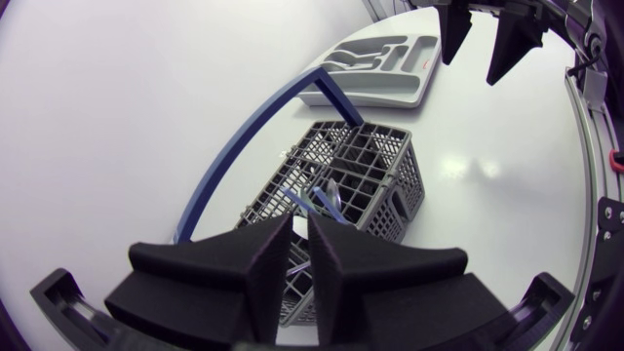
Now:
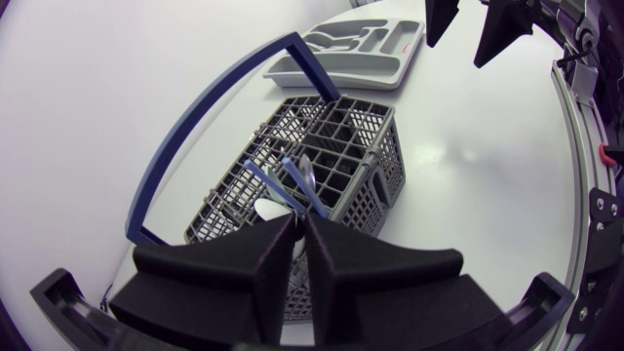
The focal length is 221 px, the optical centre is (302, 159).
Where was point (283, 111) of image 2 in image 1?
[312, 134]
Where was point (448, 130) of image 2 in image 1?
[466, 146]
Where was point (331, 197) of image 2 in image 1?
[354, 214]
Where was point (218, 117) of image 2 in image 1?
hidden
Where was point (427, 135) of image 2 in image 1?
[446, 151]
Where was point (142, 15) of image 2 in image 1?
[170, 37]
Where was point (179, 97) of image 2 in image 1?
[211, 116]
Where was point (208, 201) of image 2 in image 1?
[244, 216]
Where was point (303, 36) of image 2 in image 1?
[327, 56]
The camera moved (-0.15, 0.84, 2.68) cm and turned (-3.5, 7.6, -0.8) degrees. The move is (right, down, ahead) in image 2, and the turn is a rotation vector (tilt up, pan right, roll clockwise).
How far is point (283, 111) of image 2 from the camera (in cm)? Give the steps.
Same point in image 1: (312, 134)
Lens distortion: small
Without the rotation = (312, 134) rotated by (3.5, -7.6, 0.8) degrees = (283, 120)
Shift in y = 120 - 111 = 9 px, too small to triangulate
Depth ~ 26.9 cm
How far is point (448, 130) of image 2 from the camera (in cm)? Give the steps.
Same point in image 1: (466, 146)
Lens distortion: too large to triangulate
Depth ~ 26.7 cm
